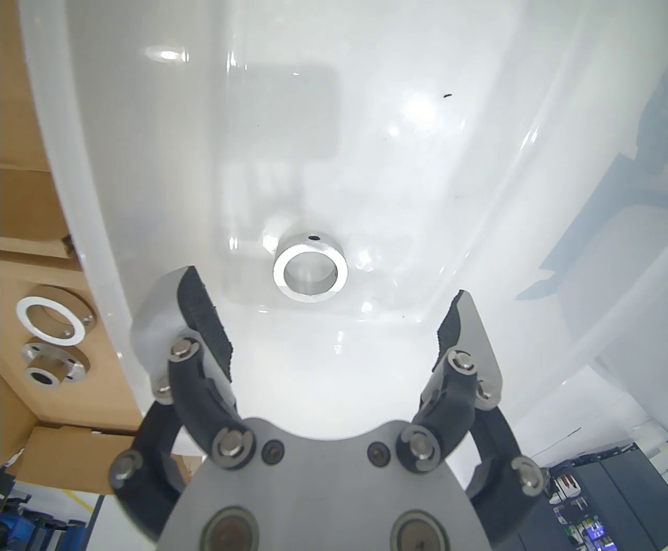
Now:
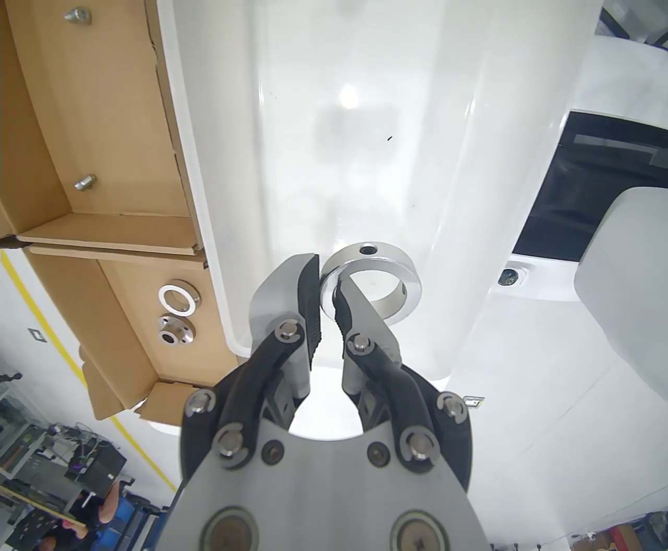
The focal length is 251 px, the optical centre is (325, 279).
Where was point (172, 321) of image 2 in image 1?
[47, 349]
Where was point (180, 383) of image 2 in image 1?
[72, 426]
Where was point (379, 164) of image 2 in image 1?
[421, 127]
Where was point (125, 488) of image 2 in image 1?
[20, 505]
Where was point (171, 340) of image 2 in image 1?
[47, 380]
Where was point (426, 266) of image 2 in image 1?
[440, 278]
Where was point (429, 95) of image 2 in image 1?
[510, 38]
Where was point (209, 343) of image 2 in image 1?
[110, 377]
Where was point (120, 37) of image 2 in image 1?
out of view
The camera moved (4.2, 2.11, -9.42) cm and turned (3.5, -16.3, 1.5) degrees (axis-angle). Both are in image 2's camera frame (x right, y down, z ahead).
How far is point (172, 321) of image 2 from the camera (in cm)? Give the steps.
Same point in image 1: (47, 349)
Lens distortion: too large to triangulate
Depth ~ 34.7 cm
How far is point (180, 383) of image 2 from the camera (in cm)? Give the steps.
Same point in image 1: (72, 426)
Lens distortion: too large to triangulate
Depth ~ 43.7 cm
